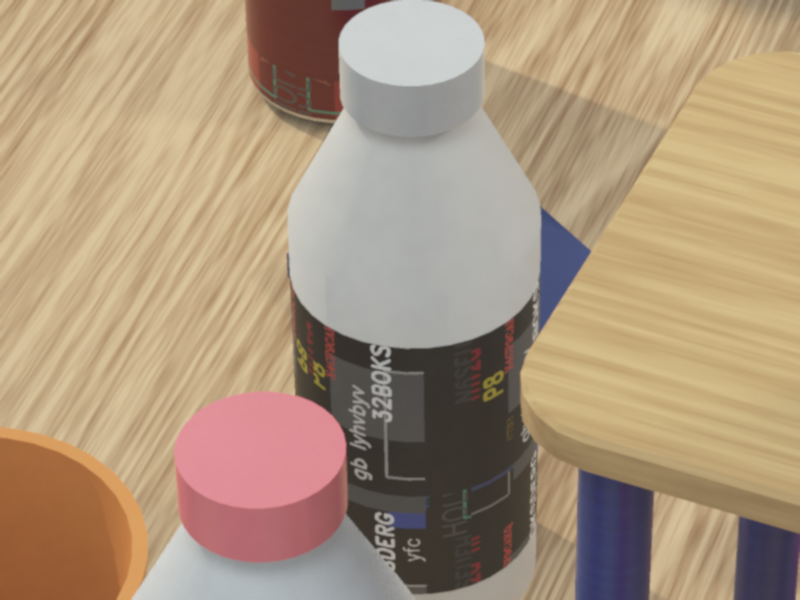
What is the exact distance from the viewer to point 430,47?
717mm

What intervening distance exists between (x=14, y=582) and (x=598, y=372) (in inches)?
7.47

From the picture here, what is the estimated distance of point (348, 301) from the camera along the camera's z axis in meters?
0.73

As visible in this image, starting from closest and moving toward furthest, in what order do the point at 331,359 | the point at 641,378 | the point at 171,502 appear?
the point at 641,378 → the point at 331,359 → the point at 171,502

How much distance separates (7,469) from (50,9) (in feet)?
0.99

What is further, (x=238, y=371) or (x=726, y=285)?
(x=238, y=371)

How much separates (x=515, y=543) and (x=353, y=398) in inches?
2.47

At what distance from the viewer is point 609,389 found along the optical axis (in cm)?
57.0

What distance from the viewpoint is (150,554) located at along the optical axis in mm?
816

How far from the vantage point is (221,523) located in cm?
60.3

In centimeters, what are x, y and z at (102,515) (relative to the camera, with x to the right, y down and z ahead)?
(-5.9, 4.3, 69.4)

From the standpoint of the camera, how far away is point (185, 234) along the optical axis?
0.91m

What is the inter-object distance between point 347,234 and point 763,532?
10.8cm

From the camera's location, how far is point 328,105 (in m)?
0.93

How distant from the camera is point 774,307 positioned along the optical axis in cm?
58.5

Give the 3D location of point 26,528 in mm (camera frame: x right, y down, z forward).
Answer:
(-76, 46, 710)

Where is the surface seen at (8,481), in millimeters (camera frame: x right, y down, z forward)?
(-79, 37, 705)

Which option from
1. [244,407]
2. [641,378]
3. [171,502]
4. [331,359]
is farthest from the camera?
[171,502]

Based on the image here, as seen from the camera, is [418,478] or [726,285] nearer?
[726,285]

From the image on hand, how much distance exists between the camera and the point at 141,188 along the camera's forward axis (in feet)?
3.02

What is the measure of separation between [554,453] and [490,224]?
0.17 metres

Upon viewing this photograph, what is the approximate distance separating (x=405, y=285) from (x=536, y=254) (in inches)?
1.35
